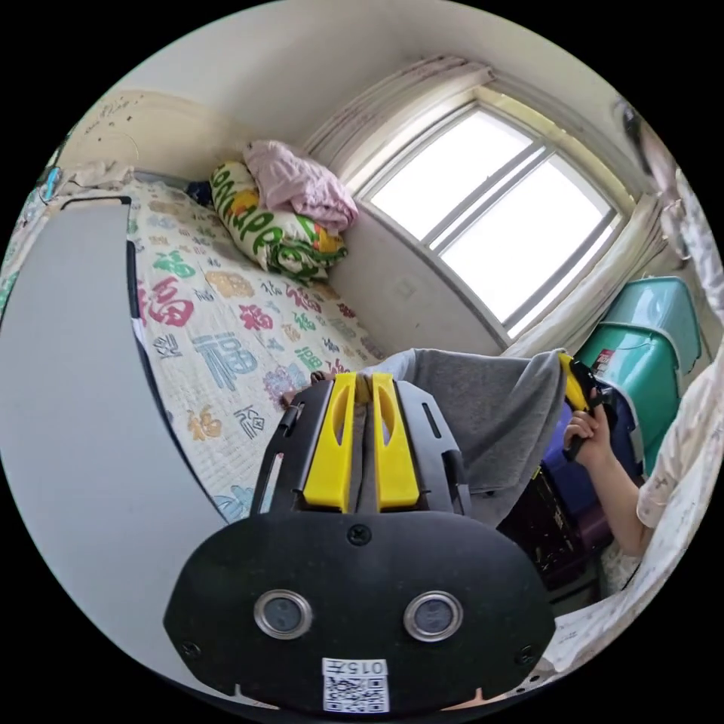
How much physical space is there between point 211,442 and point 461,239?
71.44 inches

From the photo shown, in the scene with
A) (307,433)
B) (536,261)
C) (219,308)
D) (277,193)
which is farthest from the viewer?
(536,261)

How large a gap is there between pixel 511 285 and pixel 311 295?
4.627ft

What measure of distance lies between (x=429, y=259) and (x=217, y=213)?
4.802 ft

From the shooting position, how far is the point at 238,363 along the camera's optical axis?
1.668 feet

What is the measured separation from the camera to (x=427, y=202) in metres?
1.36

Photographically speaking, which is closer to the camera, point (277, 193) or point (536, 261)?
point (277, 193)

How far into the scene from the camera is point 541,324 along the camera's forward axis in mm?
942

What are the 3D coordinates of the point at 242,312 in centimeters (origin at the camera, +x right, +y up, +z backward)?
(-43.8, 19.8, -65.8)

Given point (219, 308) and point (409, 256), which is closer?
point (219, 308)

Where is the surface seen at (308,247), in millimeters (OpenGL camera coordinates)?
(-341, 709, -1096)

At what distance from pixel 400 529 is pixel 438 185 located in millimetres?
2084

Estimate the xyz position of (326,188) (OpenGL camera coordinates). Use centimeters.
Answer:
(-22.7, 104.0, -94.8)

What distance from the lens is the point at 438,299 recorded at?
1.26m

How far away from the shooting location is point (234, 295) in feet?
2.25

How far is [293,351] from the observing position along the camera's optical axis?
28.90 inches

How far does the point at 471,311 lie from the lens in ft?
3.94

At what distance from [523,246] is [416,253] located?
0.86 m

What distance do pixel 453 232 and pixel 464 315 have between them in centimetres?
69.9

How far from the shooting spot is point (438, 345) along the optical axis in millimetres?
1290

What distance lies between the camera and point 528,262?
1.17m

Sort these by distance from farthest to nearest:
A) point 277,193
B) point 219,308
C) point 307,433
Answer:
point 277,193 → point 219,308 → point 307,433

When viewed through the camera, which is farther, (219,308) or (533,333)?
(533,333)
